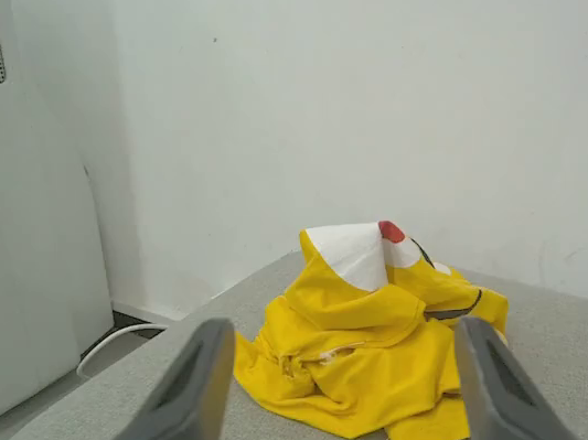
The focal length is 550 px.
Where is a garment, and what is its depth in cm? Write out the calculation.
Location: (344, 366)
Opposite edges: (337, 433), (403, 234)
Size in the image = sqrt((403 - 337)**2 + (433 - 234)**2) = 210 px
Physical size ~ 13.5 cm
Depth = focal length * physical size / size in the image = 550 * 13.5 / 210 = 35.4 cm
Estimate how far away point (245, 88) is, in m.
0.835
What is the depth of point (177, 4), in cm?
83.2
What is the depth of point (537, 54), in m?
0.650
